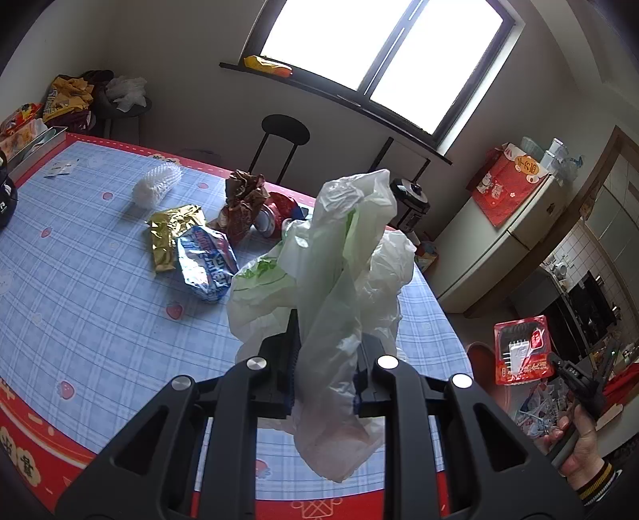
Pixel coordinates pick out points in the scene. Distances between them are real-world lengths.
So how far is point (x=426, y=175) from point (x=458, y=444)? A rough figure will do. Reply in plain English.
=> The actual distance between point (x=426, y=175) and point (x=458, y=444) is close to 1764 millimeters.
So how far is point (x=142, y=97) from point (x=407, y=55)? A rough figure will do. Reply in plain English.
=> The actual distance between point (x=142, y=97) and point (x=407, y=55) is close to 1448 millimeters.
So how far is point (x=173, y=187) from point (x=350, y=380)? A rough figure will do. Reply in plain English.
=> The actual distance between point (x=173, y=187) and point (x=350, y=380) is close to 522 millimeters.
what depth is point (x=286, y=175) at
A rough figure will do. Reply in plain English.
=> Point (x=286, y=175) sits 1402 millimeters from the camera.
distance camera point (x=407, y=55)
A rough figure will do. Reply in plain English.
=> The depth at point (x=407, y=55) is 1033 millimeters.
